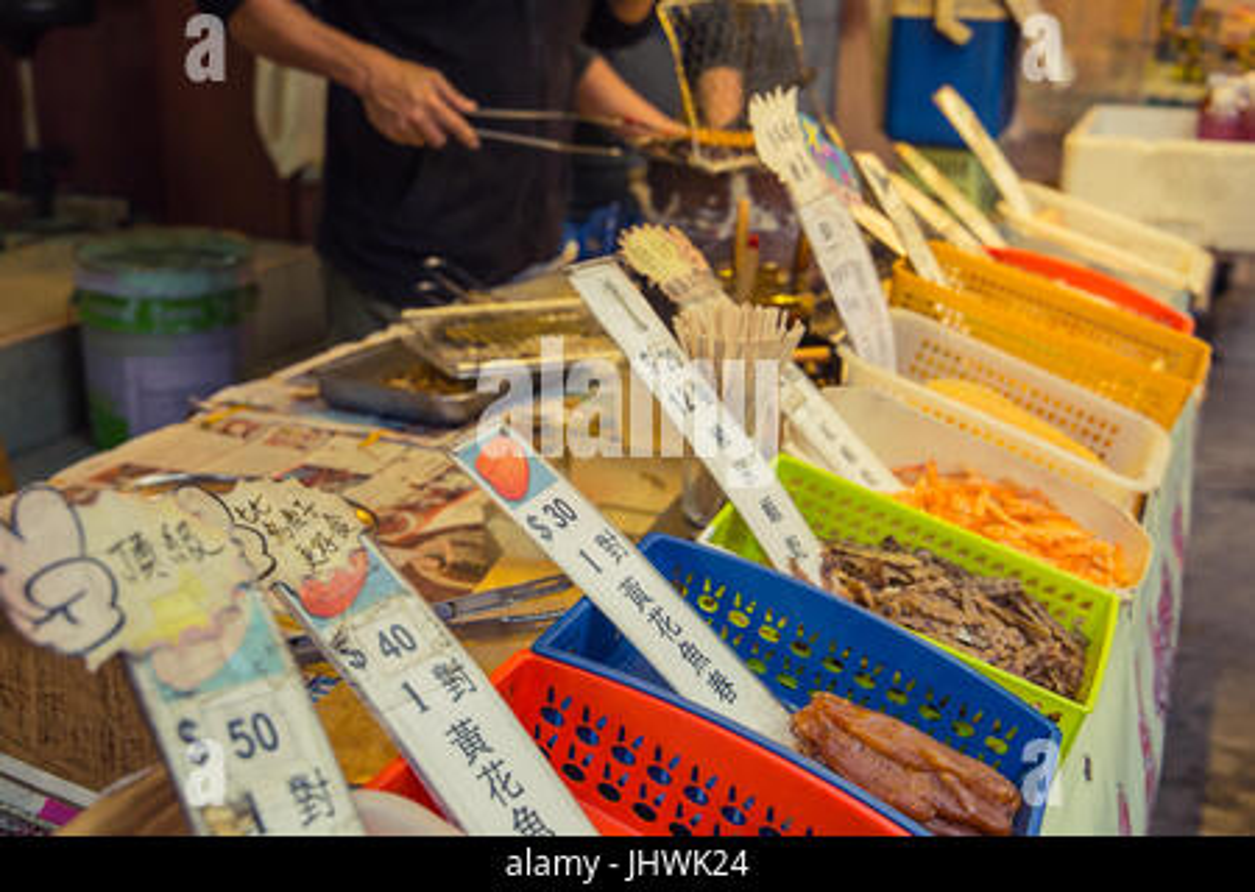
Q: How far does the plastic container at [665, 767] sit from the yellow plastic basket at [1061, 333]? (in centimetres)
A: 73.7 cm.
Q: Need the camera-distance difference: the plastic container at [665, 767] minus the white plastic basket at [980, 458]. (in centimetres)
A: -42.2 cm.
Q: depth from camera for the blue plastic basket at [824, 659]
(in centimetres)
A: 104.4 cm.
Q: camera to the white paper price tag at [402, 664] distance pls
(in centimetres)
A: 83.5 cm.
